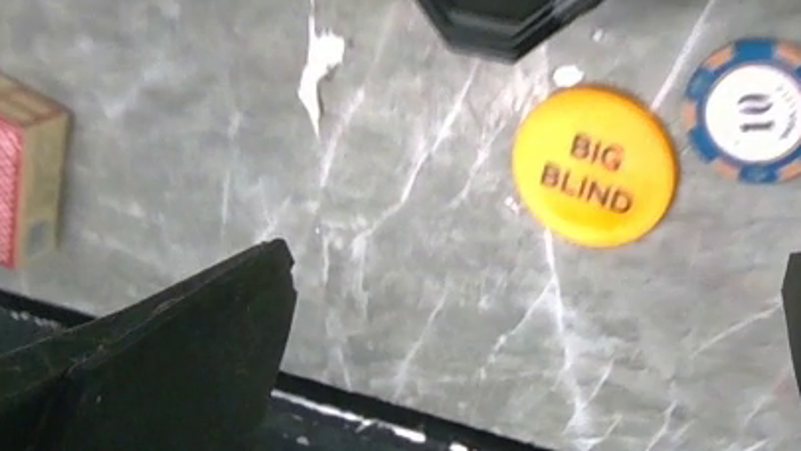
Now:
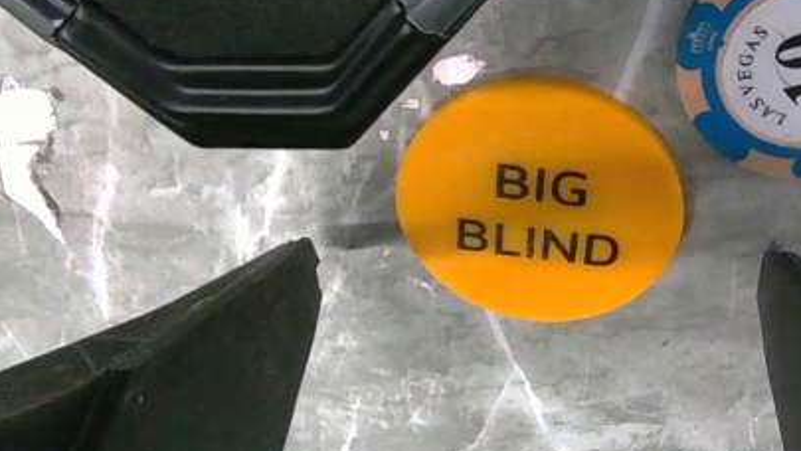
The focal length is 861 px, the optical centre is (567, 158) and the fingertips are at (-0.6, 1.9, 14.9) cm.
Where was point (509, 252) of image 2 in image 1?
[568, 191]
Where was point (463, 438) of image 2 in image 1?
[508, 325]
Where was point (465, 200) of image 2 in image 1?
[551, 152]
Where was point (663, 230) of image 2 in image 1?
[659, 197]
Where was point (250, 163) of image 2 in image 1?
[439, 106]
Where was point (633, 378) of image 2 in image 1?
[624, 303]
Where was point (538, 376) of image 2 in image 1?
[566, 287]
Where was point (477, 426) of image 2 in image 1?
[519, 317]
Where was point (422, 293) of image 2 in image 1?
[511, 211]
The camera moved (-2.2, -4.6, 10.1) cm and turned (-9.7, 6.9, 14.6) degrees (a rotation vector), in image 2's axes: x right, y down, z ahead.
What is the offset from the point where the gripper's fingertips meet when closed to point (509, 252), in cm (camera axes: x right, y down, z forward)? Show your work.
In image 1: (568, 191)
Lens distortion: small
With the camera's turn undone = (568, 191) rotated by (9.7, -6.9, -14.6) degrees = (454, 58)
Disparity in y = 58 − 252 = -194 px
Pixels from centre = 58 − 158 = -100 px
Depth = (focal length × move down − pixels from centre × move ahead) / disparity = (861 × (-4.6) − (-100) × 10.1) / (-194) = (-3960.6 − (-1010)) / (-194) = -2950.6 / (-194) = 15.2 cm
Right of the camera = (x − centre x) × depth / focal length = (509 − 567) × 15.2 / 861 = -1.0 cm
Down from the camera = (y − centre y) × depth / focal length = (252 − 158) × 15.2 / 861 = 1.7 cm
Offset = (right, down, depth) − fingertips = (-1.0, 1.7, 15.2) − (-0.6, 1.9, 14.9) = (-0.4, -0.2, 0.3) cm
Between the fingers? yes
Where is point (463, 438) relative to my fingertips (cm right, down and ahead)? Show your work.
In image 1: (508, 325)
Lens distortion: small
With the camera's turn undone = (508, 325) rotated by (9.7, -6.9, -14.6) degrees = (431, 202)
Disparity in y = 202 − 438 = -236 px
Pixels from centre = 202 − 158 = 44 px
Depth = (focal length × move down − pixels from centre × move ahead) / disparity = (861 × (-4.6) − 44 × 10.1) / (-236) = (-3960.6 − 444.4) / (-236) = -4405 / (-236) = 18.7 cm
Right of the camera = (x − centre x) × depth / focal length = (463 − 567) × 18.7 / 861 = -2.3 cm
Down from the camera = (y − centre y) × depth / focal length = (438 − 158) × 18.7 / 861 = 6.1 cm
Offset = (right, down, depth) − fingertips = (-2.3, 6.1, 18.7) − (-0.6, 1.9, 14.9) = (-1.7, 4.2, 3.8) cm
Between the fingers? no
